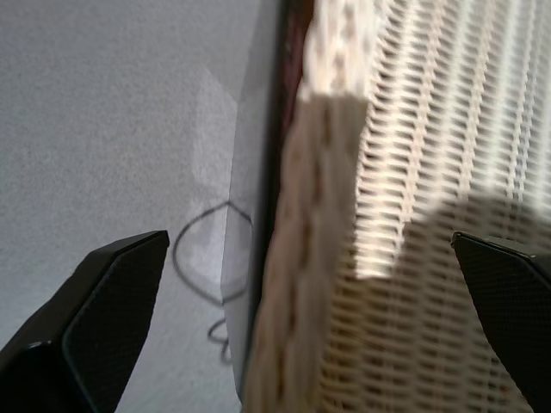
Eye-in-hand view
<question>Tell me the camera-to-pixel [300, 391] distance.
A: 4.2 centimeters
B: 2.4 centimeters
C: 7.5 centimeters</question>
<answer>C</answer>
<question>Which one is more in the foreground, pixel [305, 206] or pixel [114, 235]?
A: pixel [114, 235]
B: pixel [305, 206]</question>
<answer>B</answer>
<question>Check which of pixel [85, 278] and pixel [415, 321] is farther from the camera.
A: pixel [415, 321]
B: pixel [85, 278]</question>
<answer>A</answer>
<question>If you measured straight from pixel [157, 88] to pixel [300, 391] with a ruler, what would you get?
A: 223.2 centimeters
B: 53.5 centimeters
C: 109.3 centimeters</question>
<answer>B</answer>
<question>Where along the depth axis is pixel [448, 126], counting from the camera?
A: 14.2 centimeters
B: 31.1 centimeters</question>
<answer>A</answer>
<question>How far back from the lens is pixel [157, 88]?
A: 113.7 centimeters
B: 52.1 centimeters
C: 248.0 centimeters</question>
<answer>B</answer>
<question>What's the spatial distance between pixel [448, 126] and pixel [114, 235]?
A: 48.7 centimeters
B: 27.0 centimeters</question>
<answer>A</answer>
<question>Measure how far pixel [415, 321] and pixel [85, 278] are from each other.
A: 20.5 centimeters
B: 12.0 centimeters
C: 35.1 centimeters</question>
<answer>B</answer>
